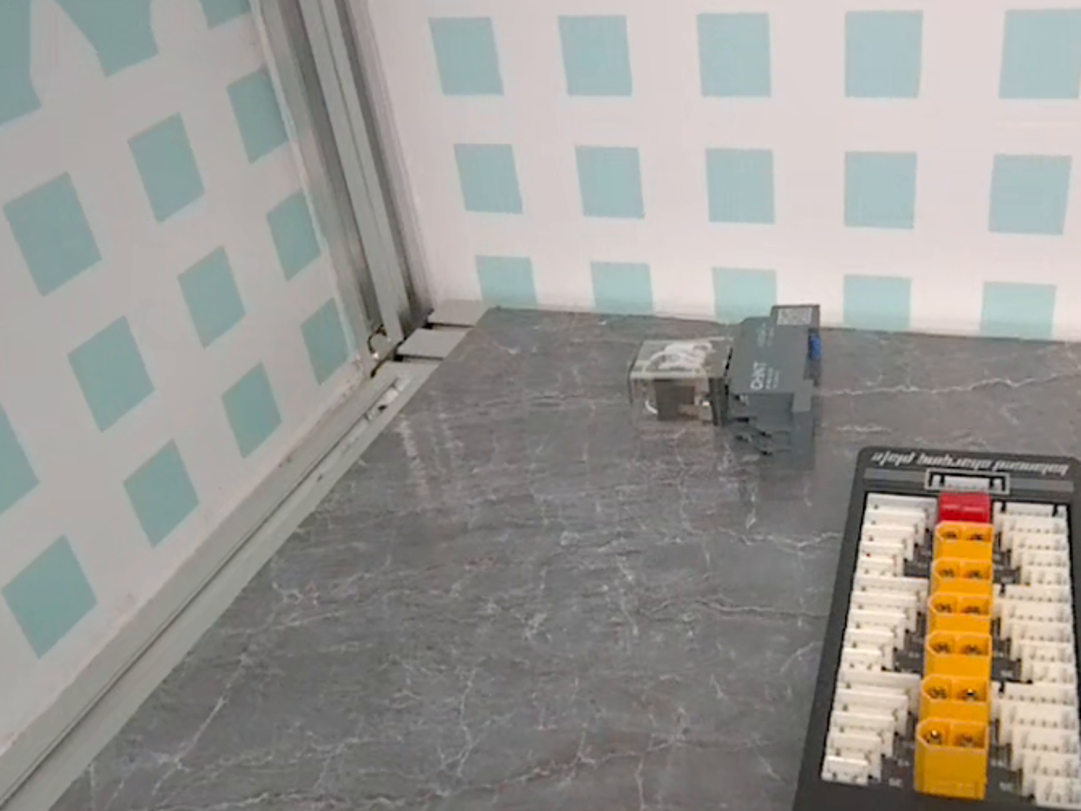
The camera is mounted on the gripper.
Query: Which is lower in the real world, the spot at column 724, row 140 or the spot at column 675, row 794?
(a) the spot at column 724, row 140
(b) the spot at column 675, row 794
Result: b
